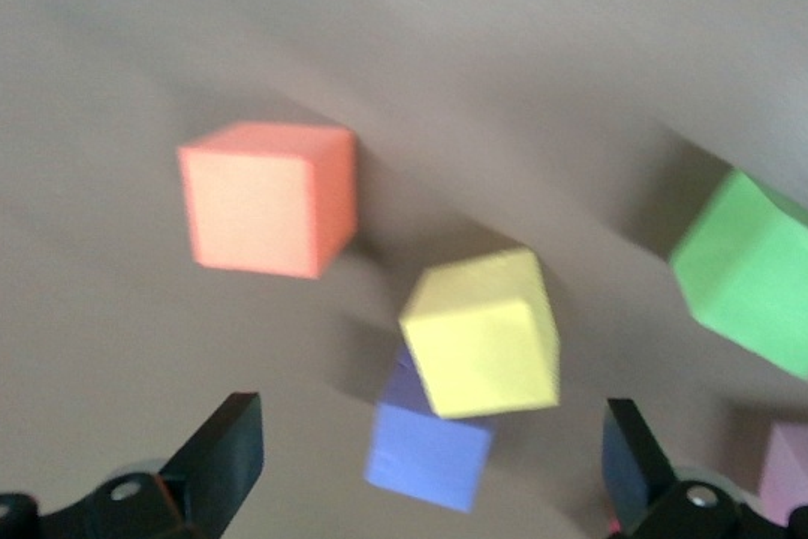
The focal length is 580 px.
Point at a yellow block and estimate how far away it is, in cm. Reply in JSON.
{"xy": [481, 333], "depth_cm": 28.0}
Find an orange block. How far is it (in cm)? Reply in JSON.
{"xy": [267, 187], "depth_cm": 26.6}
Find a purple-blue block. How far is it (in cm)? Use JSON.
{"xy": [427, 457], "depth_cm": 31.1}
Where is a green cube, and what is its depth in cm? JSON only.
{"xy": [769, 276], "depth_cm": 25.0}
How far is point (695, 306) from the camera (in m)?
0.269
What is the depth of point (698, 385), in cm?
34.3
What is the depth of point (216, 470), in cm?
12.4
